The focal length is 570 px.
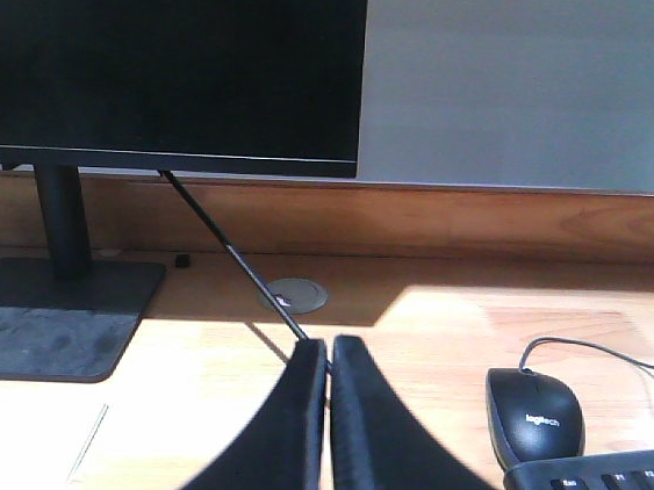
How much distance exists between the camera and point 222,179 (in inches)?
24.62

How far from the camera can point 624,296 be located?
1.956 ft

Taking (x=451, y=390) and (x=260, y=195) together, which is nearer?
(x=451, y=390)

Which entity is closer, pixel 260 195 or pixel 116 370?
pixel 116 370

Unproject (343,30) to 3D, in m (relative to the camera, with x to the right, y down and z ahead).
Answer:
(0.011, -0.148, 0.395)

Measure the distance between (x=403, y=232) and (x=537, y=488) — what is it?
14.14 inches

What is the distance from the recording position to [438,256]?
667 mm

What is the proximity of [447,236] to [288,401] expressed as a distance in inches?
23.13

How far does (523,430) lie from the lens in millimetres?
379

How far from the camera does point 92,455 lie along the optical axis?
359 mm

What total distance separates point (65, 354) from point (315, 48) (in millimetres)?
303

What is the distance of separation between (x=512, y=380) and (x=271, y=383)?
18.0cm

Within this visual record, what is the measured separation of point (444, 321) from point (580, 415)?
16.4cm

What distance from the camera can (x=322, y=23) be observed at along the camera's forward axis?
1.288 ft

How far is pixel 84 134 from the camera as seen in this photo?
0.420m

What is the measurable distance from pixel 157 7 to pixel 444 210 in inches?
14.75

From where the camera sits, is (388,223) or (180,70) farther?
(388,223)

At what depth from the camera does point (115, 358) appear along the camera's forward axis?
45.4 cm

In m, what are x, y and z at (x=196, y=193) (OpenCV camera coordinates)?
(-0.141, -0.056, 0.625)

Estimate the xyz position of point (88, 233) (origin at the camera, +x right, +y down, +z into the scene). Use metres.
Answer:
(-0.262, -0.012, 0.637)

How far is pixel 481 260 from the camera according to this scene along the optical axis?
2.154 feet
